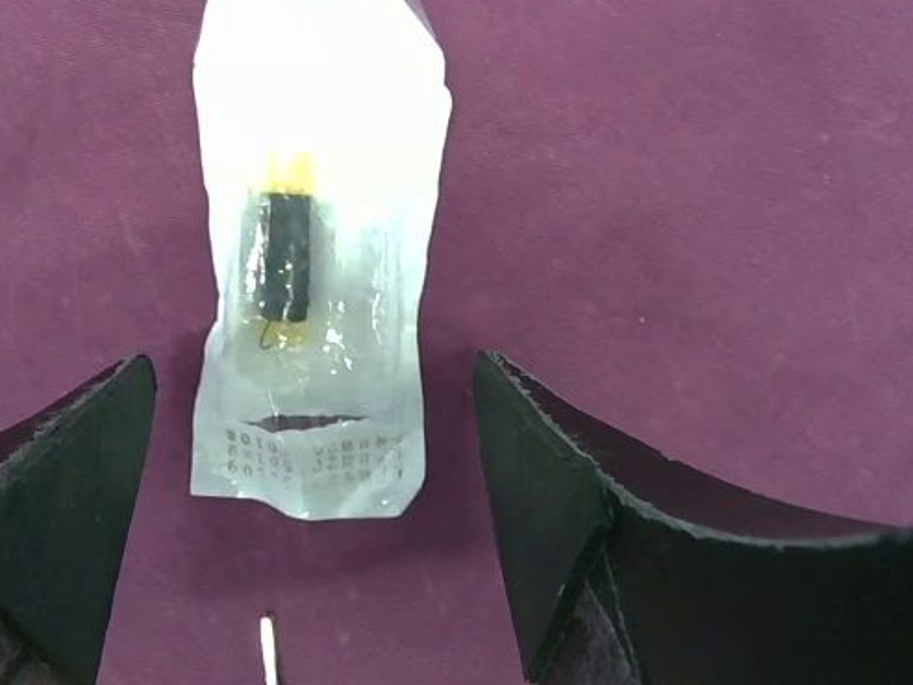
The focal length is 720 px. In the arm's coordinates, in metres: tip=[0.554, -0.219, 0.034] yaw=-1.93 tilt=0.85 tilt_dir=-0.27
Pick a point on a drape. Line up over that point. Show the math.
Drape: pixel (713, 74)
Going straight down, the gripper lands at: (320, 359)
Offset right in the picture ≈ 0.082 m
Offset up in the picture ≈ 0.060 m
Picture right, in the arm's axes = (cos(yaw), sin(yaw)) = (cos(-1.93), sin(-1.93)) = (-0.352, -0.936)
Picture up, in the arm's axes = (-sin(yaw), cos(yaw)) = (0.936, -0.352)
Move = offset right × picture right + offset up × picture up = 0.082 × (-0.352, -0.936) + 0.060 × (0.936, -0.352) = (0.027, -0.098) m
Target = tip + move = (0.554, -0.219) + (0.027, -0.098) = (0.581, -0.317) m
Distance to move = √(0.027² + (-0.098)²) = 0.102 m
Lined up before moving (within 0.02 m)? 0.102 ≥ 0.02, so no
